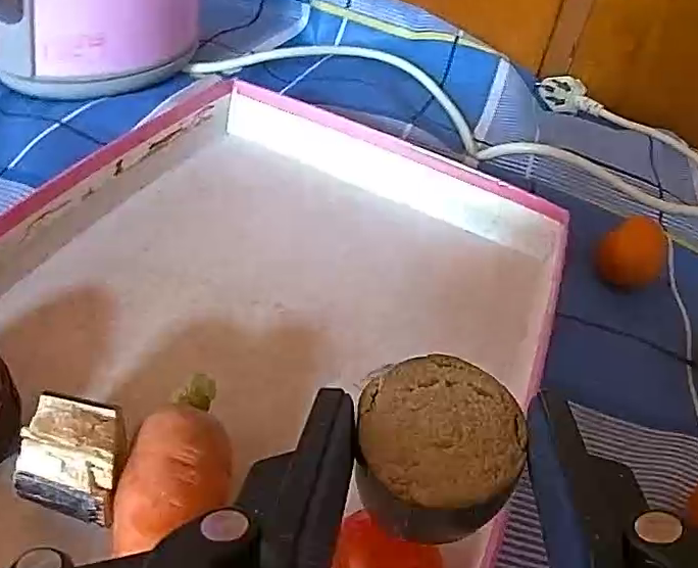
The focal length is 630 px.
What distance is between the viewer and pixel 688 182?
15.76 inches

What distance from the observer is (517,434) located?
11.9cm

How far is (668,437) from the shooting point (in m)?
0.23

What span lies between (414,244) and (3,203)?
0.19 meters

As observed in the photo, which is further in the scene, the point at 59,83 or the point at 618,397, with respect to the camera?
the point at 59,83

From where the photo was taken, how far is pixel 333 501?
3.68 inches

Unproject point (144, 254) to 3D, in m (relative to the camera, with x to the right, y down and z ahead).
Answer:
(-0.084, -0.011, 0.247)

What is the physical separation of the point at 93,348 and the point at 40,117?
0.576 feet

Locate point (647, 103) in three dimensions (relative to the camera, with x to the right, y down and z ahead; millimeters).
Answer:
(250, -152, 472)

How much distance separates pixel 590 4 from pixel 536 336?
13.10 inches

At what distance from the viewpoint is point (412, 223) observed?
29.7cm

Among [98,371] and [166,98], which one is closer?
[98,371]

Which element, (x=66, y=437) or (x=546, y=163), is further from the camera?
(x=546, y=163)

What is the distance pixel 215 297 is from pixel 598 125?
1.089 ft

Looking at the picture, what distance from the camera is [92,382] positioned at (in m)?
0.20

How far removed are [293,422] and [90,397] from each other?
0.222ft

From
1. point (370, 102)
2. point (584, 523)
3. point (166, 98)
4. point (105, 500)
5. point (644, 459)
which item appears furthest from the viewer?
point (370, 102)

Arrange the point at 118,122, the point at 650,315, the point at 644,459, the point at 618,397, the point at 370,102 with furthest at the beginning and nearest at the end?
the point at 370,102 > the point at 118,122 > the point at 650,315 > the point at 618,397 > the point at 644,459

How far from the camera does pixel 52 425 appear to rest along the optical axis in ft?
0.49

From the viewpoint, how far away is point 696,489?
19.6 cm

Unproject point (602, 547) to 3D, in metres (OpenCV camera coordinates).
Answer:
(0.032, 0.035, 0.072)

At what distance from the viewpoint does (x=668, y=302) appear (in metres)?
0.30

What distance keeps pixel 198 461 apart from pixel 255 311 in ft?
0.30
